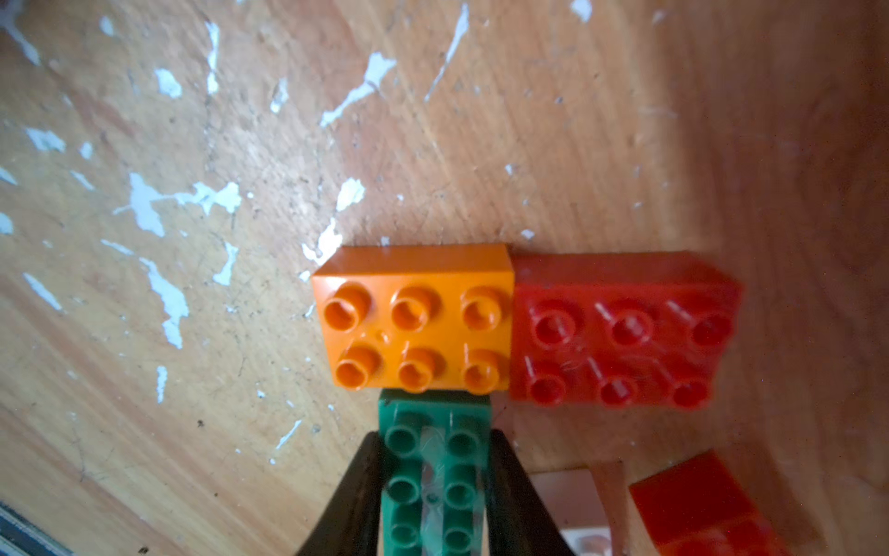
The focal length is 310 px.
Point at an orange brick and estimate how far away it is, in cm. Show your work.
Pixel: (415, 307)
Opposite edges: (319, 319), (511, 319)
Span in the image = 511 - 319 = 192 px
Real span ≈ 4.5 cm
Distance from the camera = focal length * real span / span in the image = 310 * 4.5 / 192 = 7.3 cm
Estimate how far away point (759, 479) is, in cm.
10.9
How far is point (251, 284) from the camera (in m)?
0.099
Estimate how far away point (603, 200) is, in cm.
8.0
